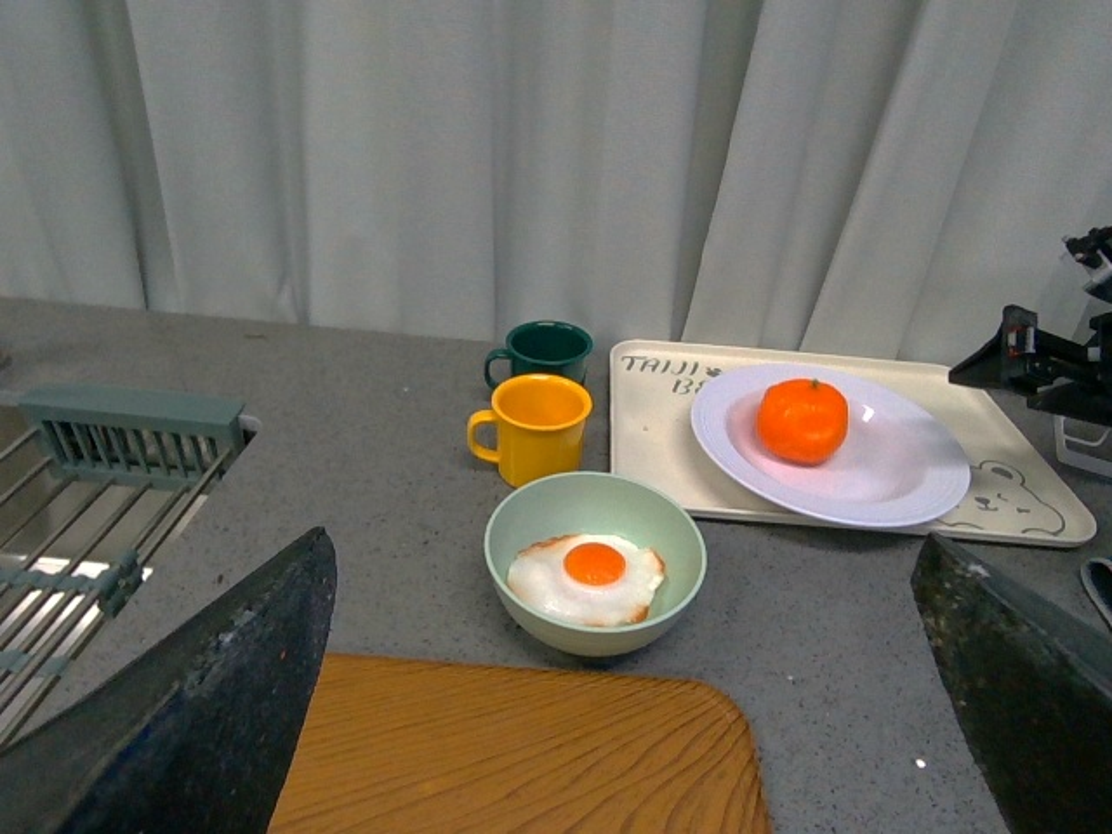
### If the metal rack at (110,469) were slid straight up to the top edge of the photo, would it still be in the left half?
yes

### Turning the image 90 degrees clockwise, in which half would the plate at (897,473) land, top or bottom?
bottom

